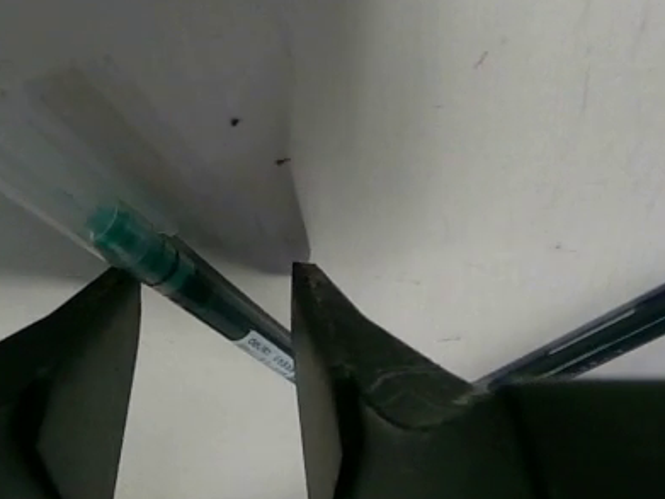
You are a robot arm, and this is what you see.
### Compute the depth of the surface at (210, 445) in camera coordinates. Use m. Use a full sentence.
Judging by eye, the surface at (210, 445) is 0.25 metres from the camera.

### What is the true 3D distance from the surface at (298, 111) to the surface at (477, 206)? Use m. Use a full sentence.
The Euclidean distance from the surface at (298, 111) to the surface at (477, 206) measures 0.05 metres.

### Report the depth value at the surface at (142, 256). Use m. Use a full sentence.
Along the camera's viewing axis, the surface at (142, 256) is 0.12 metres out.

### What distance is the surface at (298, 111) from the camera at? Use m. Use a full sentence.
The z-distance from the camera to the surface at (298, 111) is 0.11 metres.

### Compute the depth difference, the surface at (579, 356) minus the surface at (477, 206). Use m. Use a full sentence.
The surface at (579, 356) sits deeper in the scene than the surface at (477, 206), by 0.07 metres.

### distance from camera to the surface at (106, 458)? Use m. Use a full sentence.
Relative to the camera, the surface at (106, 458) sits at a depth of 0.11 metres.

